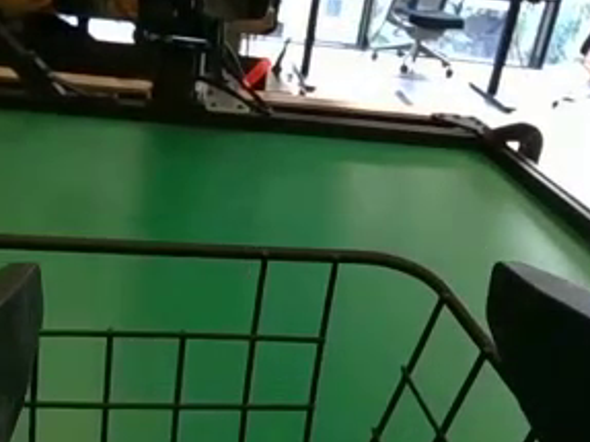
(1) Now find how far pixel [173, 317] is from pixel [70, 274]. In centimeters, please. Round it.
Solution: The distance is about 8 centimeters.
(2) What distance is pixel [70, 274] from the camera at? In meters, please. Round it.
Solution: Looks like 0.42 meters.
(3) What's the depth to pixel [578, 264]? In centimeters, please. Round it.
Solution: 56 centimeters from the camera.
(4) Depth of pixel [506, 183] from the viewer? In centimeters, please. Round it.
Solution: Its depth is about 72 centimeters.
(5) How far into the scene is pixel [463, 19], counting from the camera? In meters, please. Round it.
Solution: About 4.07 meters.
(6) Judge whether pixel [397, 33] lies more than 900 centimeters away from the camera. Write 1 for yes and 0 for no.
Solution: 0
